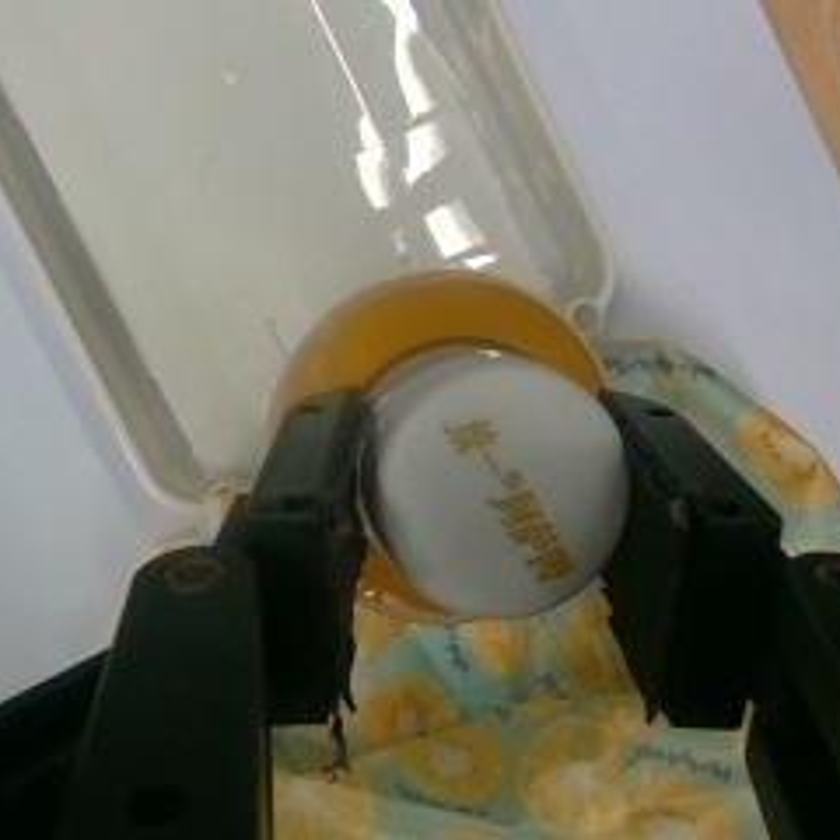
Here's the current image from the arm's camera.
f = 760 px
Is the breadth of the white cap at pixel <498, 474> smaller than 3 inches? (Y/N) Y
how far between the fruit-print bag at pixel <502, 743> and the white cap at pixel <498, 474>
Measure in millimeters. 243 millimeters
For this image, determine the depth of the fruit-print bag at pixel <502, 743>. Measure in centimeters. 30.0 centimeters
